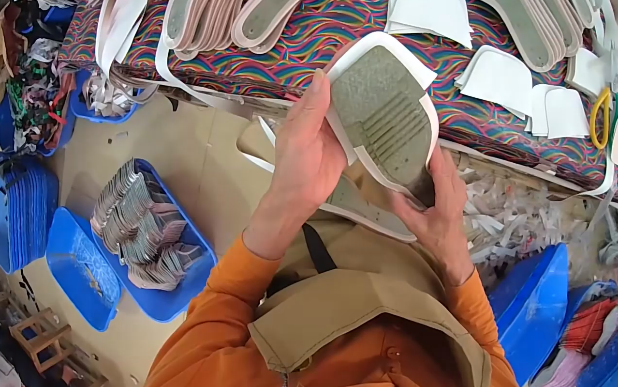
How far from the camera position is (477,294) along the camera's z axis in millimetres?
346

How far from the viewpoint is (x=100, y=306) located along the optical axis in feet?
4.40

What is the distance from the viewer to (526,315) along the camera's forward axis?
1019 millimetres

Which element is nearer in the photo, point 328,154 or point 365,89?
point 365,89

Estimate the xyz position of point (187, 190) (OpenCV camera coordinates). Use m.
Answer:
(-0.527, -0.010, 1.220)

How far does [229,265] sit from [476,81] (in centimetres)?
40.4

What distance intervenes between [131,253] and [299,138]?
106.9cm

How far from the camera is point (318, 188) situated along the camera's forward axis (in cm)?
27.7

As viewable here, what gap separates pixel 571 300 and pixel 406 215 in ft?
4.38

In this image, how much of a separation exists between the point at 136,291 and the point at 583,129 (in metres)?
1.59

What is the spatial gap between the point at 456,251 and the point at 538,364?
1223 mm

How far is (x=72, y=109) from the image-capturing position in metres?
1.08

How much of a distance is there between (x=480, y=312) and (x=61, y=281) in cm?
205.4

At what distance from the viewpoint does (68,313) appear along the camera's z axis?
5.509 ft

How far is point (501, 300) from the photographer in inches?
31.22

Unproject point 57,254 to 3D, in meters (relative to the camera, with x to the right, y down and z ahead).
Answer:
(-1.547, 0.405, 1.312)

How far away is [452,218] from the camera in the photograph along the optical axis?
292 mm

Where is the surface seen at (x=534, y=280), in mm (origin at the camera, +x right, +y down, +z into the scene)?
(744, 302, 749)

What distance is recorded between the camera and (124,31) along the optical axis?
1.276ft
